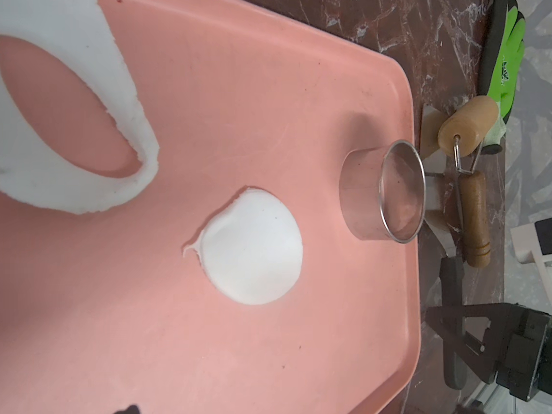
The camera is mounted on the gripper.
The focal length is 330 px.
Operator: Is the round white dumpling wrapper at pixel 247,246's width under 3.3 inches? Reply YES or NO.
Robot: YES
